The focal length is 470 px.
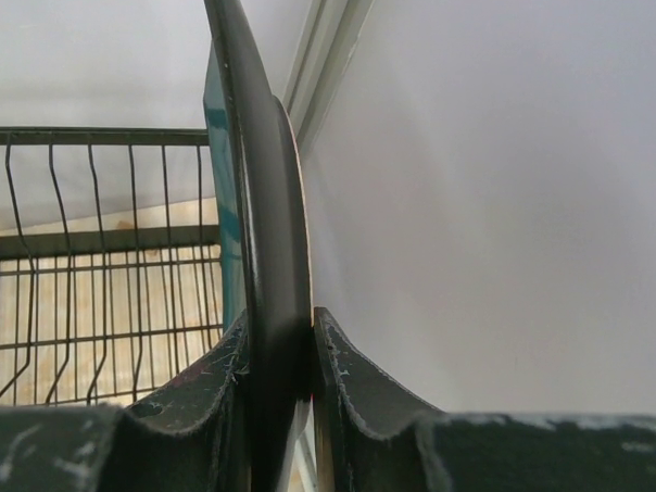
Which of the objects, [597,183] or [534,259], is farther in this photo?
[534,259]

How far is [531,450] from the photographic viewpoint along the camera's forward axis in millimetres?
32

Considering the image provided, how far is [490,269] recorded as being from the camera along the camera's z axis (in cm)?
27.9

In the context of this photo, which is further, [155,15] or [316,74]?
[316,74]

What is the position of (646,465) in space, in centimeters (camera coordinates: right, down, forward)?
(2.1, 1.5, 3.2)

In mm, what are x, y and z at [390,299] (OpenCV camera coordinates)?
(51, 44, 391)

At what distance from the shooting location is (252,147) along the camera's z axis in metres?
0.103

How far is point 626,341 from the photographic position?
0.209 m

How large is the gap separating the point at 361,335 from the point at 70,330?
28.9 centimetres

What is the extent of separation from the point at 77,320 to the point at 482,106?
1.397 feet

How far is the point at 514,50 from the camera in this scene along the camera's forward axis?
0.776ft

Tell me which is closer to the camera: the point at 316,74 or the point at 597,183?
the point at 597,183

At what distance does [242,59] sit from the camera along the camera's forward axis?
10.6 centimetres

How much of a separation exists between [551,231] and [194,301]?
0.377 m

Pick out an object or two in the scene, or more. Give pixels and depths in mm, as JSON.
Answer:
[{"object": "dark teal square plate", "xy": [257, 151], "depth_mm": 105}]

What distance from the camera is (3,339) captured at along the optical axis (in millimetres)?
439

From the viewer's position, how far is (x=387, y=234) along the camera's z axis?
37.8 centimetres

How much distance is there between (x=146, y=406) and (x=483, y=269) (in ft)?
0.801
